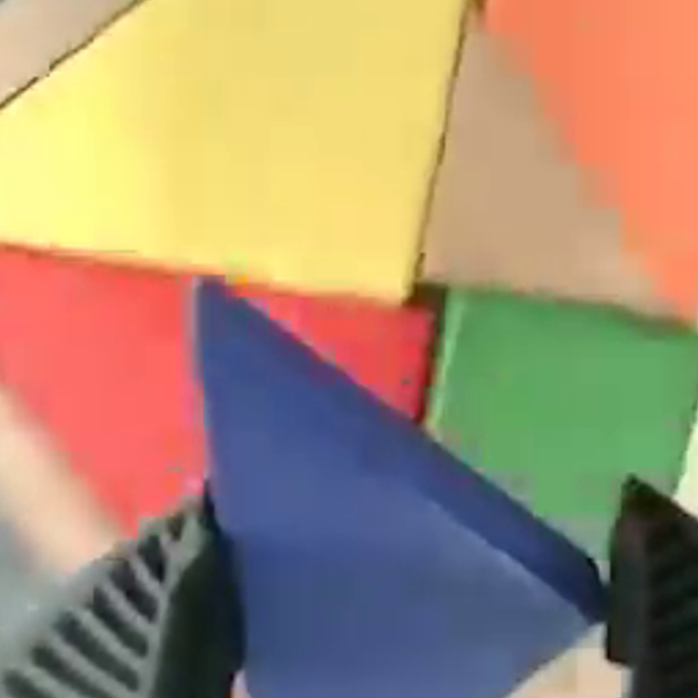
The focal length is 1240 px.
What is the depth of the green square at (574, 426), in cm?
16.1
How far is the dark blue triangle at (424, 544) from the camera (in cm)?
11.6
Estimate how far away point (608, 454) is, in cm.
16.2
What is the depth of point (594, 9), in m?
0.153
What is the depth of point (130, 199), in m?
0.155
